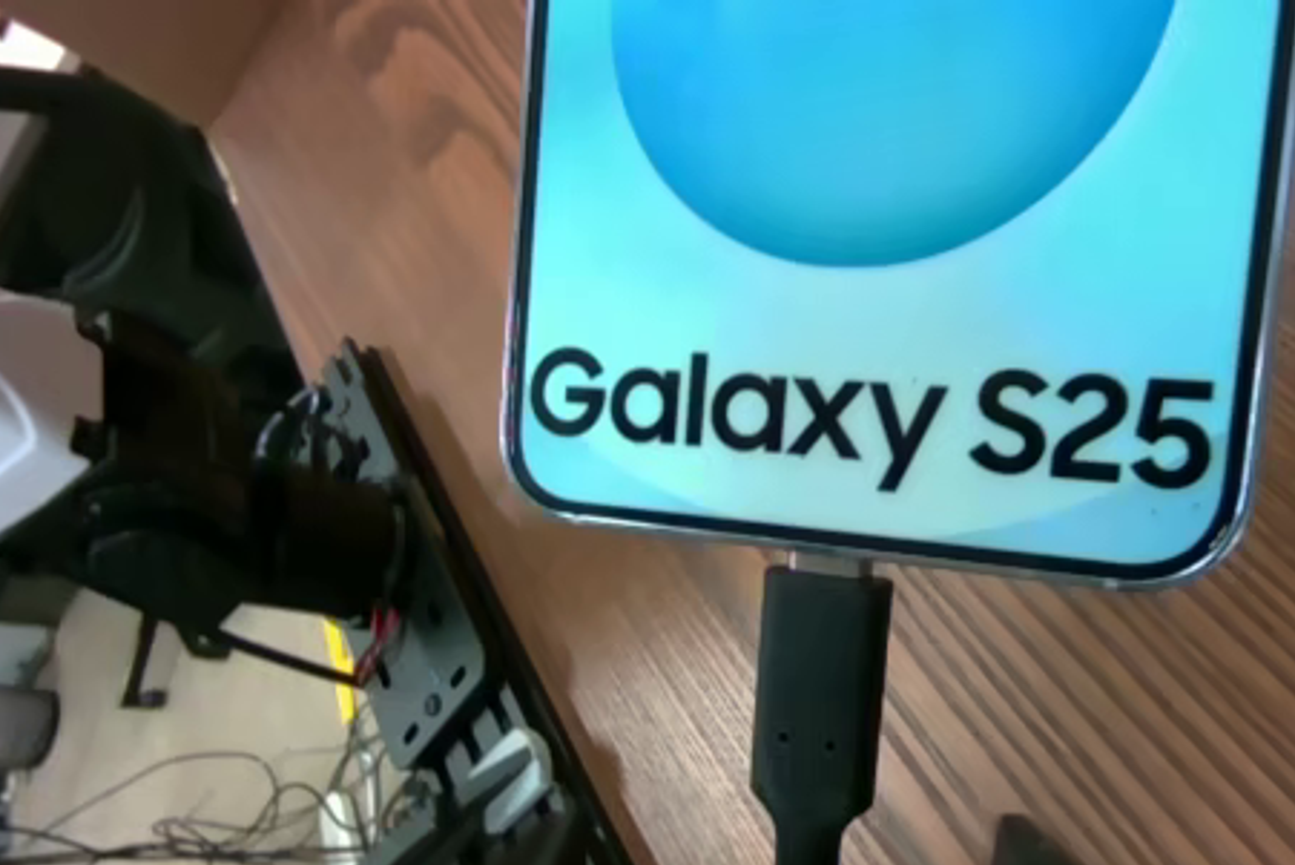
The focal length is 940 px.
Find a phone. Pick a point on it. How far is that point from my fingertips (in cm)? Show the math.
Where the fingertips would meet: pixel (784, 857), depth ≈ 9.5 cm
Phone: pixel (900, 239), depth ≈ 8.0 cm
Ahead = object depth − fingertip depth = 8.0 − 9.5 = -1.5 cm
Right of the fingertips ≈ 1.0 cm
Down from the fingertips ≈ -5.8 cm
Total distance = √(ahead² + right² + down²) = √((-1.5)² + 1.0² + (-5.8)²) = 6.1 cm
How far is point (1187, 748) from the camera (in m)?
0.239
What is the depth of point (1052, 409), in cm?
7.7
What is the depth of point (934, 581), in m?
0.289
